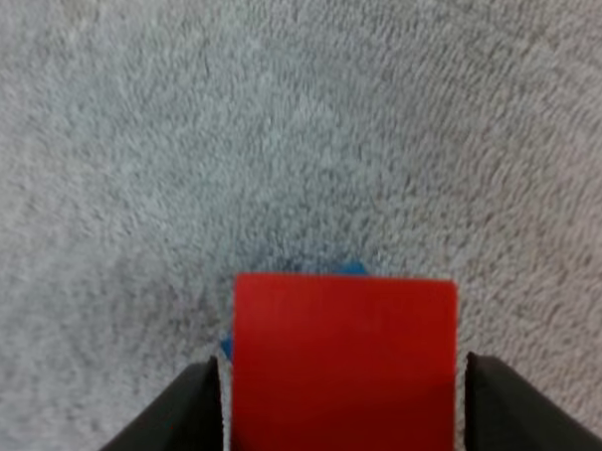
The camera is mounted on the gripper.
[request] Not the pixel distance, the real one: how far is the spot at (270, 372) from the spot at (159, 174)?
[reply] 9.8cm
[request] The spot at (476, 91) — depth?
[reply] 18.2cm
[request] Give an estimate of the distance between the spot at (50, 305) and the spot at (48, 158).
[reply] 4.4cm
[request] Who is nearer to the camera, the spot at (270, 372) or the spot at (498, 273)?
[reply] the spot at (270, 372)
